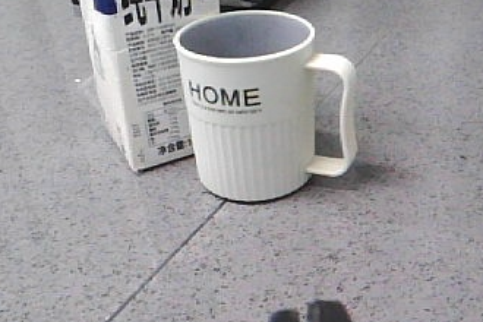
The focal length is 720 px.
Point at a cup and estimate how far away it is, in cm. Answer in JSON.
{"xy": [249, 63], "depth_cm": 39.2}
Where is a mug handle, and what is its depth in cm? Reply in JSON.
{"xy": [324, 62], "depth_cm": 41.3}
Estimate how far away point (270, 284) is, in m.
0.377
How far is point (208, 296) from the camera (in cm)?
37.1
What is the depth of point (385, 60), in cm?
62.0
